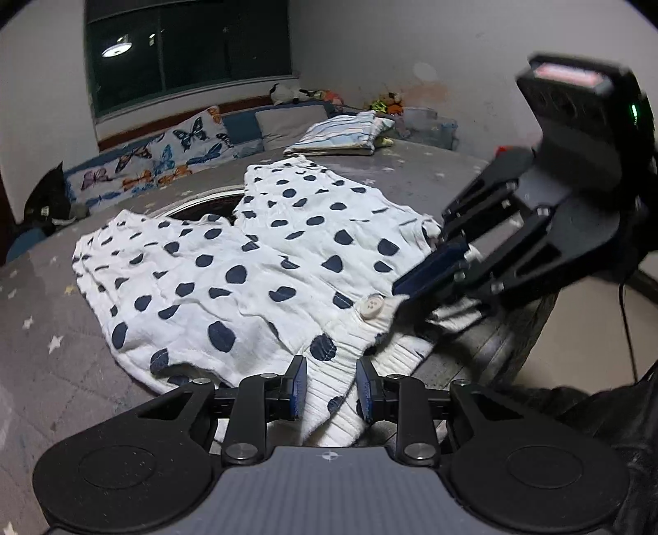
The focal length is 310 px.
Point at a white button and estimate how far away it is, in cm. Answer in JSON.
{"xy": [371, 307], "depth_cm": 18.7}
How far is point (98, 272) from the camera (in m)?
0.283
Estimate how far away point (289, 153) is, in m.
0.644
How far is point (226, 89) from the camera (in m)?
2.298
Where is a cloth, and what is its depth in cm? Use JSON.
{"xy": [206, 298], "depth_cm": 19.6}
